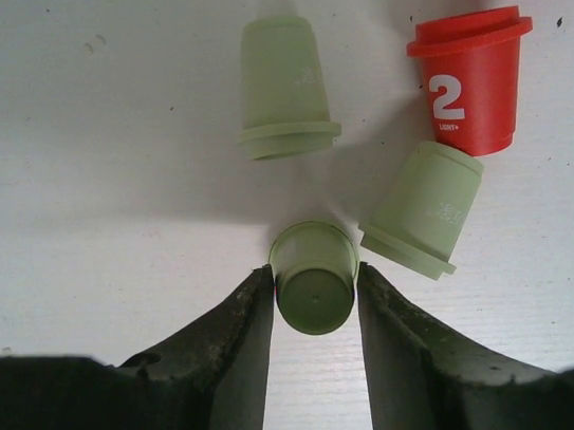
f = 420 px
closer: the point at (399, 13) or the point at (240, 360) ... The point at (240, 360)
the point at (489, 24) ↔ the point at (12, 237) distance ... 7.9 in
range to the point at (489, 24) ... 4.5 in
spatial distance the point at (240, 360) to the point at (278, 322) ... 3.8 in
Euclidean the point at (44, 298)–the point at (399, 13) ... 7.5 in
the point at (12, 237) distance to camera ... 7.1 in
